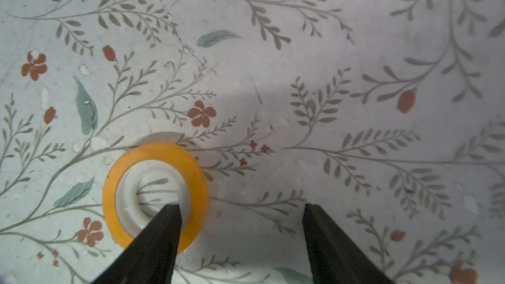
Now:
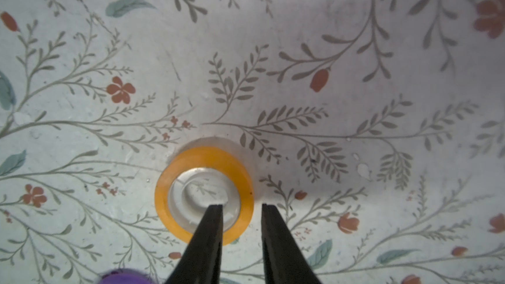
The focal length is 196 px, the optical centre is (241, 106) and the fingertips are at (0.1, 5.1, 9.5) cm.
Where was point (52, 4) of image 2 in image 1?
[150, 38]
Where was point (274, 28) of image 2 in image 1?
[355, 52]
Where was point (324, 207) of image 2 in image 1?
[428, 253]
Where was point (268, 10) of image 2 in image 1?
[349, 37]
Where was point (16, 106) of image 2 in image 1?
[96, 131]
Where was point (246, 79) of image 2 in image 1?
[329, 101]
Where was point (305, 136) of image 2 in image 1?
[396, 161]
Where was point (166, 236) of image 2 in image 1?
out of view
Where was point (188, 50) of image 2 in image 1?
[272, 75]
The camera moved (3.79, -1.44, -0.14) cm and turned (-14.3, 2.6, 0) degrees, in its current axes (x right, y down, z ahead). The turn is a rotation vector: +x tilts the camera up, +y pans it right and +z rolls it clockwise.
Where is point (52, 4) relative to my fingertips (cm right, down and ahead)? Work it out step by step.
Match in image 1: (150, 38)
Lens distortion: small
With the camera's turn undone = (150, 38) rotated by (14.3, -2.6, 0) degrees = (126, -26)
Disparity in x = 126 − 52 = 74 px
Pixels from centre = 126 − 241 = -115 px
Depth = (focal length × move right − pixels from centre × move ahead) ÷ disparity = (196 × 3.79 − (-115) × (-0.14)) ÷ 74 = (742.84 − 16.1) ÷ 74 = 726.74 ÷ 74 = 9.8 cm
Right of the camera ≈ -9.5 cm
Down from the camera ≈ -4.8 cm
From the fingertips = (right, down, depth) − fingertips = (-9.5, -4.8, 9.8) − (0.1, 5.1, 9.5) = (-9.6, -9.9, 0.3) cm
Between the fingers? no
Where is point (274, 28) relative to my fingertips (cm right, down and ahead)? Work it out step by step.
Match in image 1: (355, 52)
Lens distortion: small
With the camera's turn undone = (355, 52) rotated by (14.3, -2.6, 0) degrees = (355, -3)
Disparity in x = 355 − 274 = 81 px
Pixels from centre = 355 − 241 = 114 px
Depth = (focal length × move right − pixels from centre × move ahead) ÷ disparity = (196 × 3.79 − 114 × (-0.14)) ÷ 81 = (742.84 − (-15.96)) ÷ 81 = 758.8 ÷ 81 = 9.4 cm
Right of the camera ≈ 1.6 cm
Down from the camera ≈ -3.5 cm
From the fingertips = (right, down, depth) − fingertips = (1.6, -3.5, 9.4) − (0.1, 5.1, 9.5) = (1.5, -8.6, -0.1) cm
Between the fingers? no
